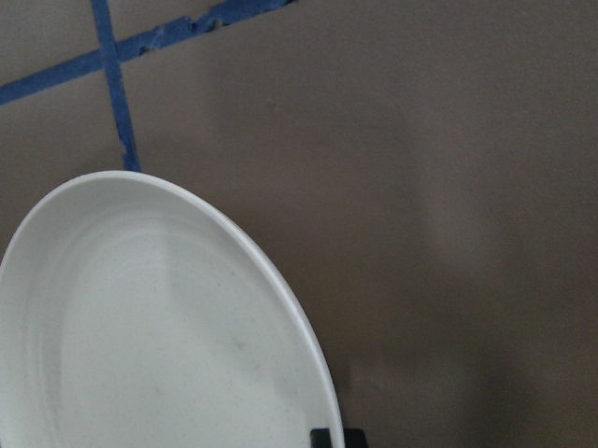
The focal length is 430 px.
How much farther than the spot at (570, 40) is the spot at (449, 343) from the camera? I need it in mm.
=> ~29 mm
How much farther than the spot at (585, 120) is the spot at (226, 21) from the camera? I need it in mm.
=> ~42 mm
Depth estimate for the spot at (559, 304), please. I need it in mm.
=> ~151 mm
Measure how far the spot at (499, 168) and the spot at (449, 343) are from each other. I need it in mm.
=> ~69 mm
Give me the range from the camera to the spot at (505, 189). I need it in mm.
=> ~152 mm
